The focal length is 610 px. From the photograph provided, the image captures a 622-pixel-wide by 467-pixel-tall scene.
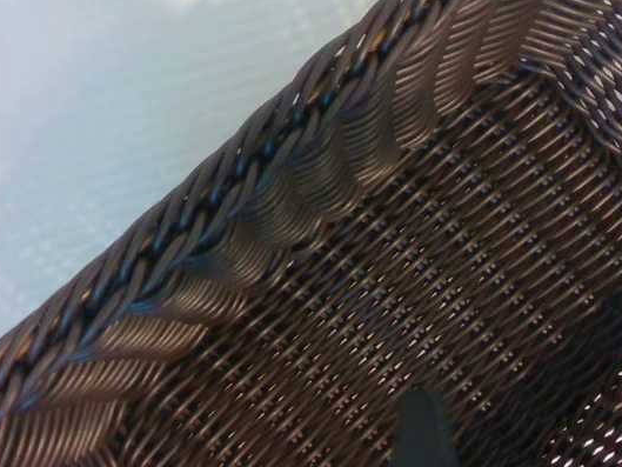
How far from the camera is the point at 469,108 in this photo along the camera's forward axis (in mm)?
289

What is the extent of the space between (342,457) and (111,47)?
21.8cm

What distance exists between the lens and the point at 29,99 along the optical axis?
0.28 meters

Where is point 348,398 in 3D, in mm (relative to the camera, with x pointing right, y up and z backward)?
(18, -79, -294)

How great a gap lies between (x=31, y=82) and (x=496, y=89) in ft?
0.70

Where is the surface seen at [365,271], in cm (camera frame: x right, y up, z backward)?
(2.6, -1.8, -29.0)

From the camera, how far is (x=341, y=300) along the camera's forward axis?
0.950 feet

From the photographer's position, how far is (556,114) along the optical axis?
0.963ft

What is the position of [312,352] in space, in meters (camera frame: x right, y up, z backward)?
(0.001, -0.057, -0.290)

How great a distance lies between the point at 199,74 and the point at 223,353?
129 mm

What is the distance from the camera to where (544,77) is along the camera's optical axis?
0.29 m

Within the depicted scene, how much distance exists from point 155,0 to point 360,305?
168 mm

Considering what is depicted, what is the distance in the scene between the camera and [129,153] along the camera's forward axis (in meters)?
0.28

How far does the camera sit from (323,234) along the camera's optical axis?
0.29 metres

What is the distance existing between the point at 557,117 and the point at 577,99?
1.3cm

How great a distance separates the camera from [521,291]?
0.979 feet

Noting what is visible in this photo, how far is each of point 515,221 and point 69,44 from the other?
222 millimetres

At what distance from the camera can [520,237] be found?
0.30m
